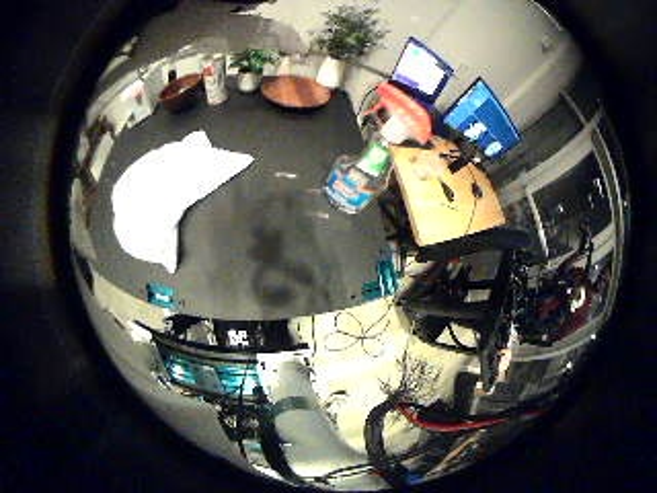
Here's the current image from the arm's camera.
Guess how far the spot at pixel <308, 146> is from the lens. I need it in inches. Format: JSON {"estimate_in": 17.0}
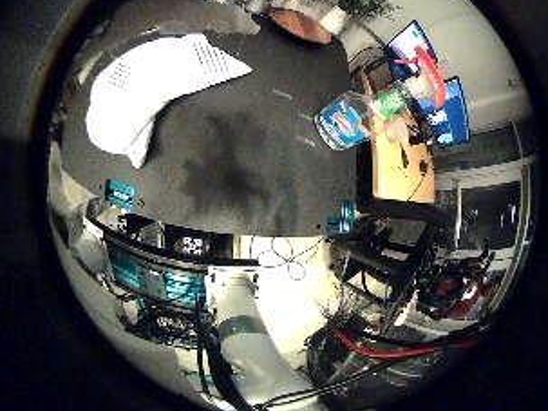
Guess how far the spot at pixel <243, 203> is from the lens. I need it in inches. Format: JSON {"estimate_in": 10.1}
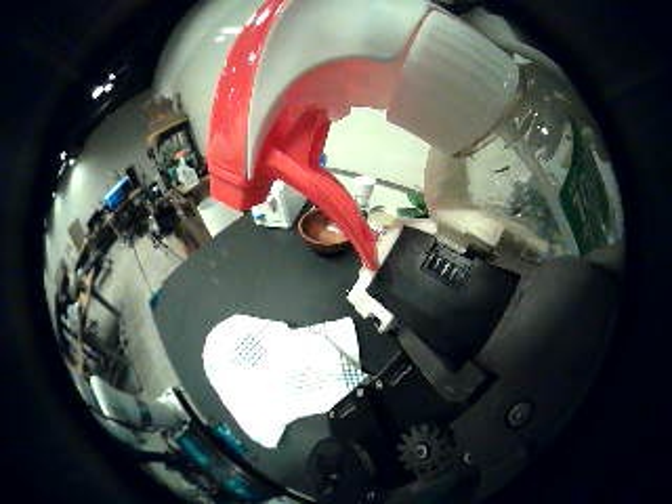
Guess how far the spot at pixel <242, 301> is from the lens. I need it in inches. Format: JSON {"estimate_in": 15.7}
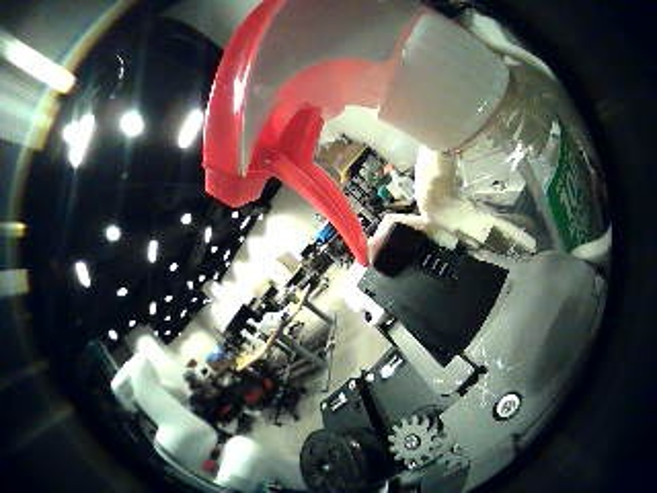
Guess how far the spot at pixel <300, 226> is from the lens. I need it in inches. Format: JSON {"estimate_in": 215.5}
